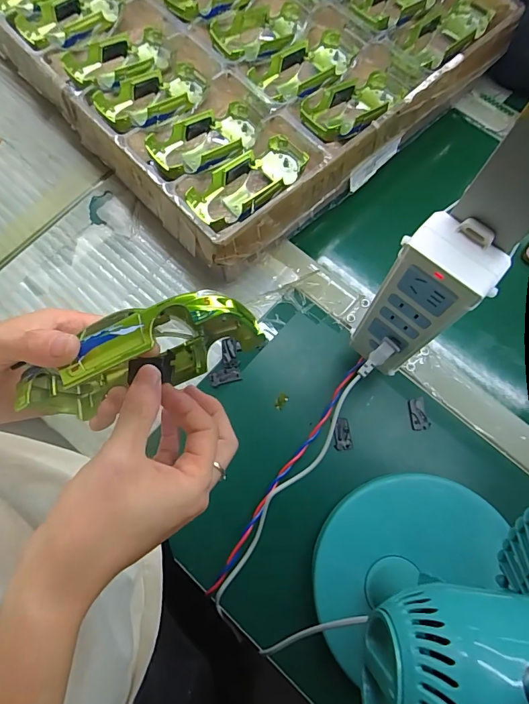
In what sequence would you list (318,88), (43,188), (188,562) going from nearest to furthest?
1. (188,562)
2. (318,88)
3. (43,188)

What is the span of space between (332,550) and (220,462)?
0.707 feet

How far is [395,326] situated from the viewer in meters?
0.319

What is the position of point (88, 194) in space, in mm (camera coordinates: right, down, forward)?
(-225, -202, 522)

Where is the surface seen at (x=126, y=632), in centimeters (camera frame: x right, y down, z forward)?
(-10.0, 20.3, 29.4)

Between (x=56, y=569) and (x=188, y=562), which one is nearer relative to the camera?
(x=56, y=569)

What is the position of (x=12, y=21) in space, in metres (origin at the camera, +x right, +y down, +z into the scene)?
(-0.297, -0.390, 0.479)

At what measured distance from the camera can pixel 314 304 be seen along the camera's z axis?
1.547 feet

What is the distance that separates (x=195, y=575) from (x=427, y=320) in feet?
1.052

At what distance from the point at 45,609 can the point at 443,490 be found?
1.126 feet

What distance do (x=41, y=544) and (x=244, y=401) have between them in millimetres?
281

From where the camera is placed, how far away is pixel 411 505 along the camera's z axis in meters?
0.392

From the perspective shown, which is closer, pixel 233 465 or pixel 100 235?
pixel 233 465

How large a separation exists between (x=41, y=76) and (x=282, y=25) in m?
0.299

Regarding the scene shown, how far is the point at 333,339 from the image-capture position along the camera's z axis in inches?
18.15

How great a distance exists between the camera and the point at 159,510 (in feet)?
0.623

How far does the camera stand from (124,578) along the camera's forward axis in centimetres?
30.6

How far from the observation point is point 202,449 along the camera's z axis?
0.215 m

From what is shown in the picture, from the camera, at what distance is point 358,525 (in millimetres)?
395

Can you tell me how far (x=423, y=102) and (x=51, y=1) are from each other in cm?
46.3

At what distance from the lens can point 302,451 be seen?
16.59 inches

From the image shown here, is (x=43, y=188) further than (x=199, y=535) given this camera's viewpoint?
Yes

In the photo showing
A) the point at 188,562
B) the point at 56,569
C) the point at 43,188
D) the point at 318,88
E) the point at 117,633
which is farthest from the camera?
the point at 43,188
